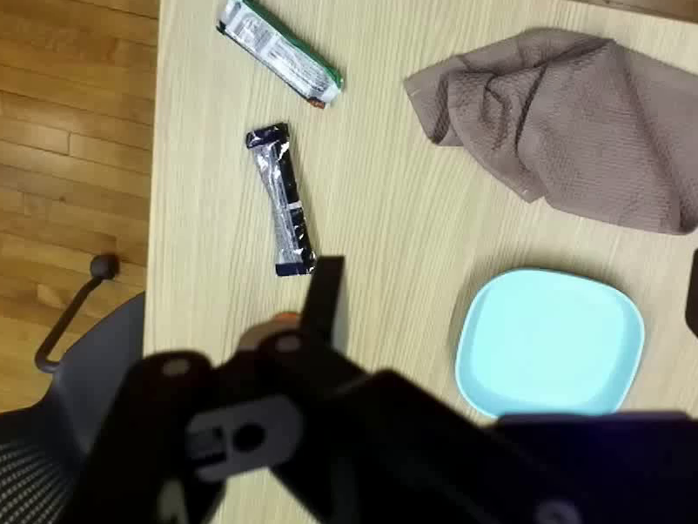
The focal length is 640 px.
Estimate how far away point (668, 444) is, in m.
0.09
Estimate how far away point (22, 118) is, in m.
1.47
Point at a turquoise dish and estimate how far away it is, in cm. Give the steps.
Location: (553, 327)
Edge pixels: (459, 342), (642, 342)
Span in the image = 642 - 459 = 183 px
True span ≈ 19.1 cm
Depth = focal length · true span / span in the image = 640 · 19.1 / 183 = 66.8 cm
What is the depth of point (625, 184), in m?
0.59
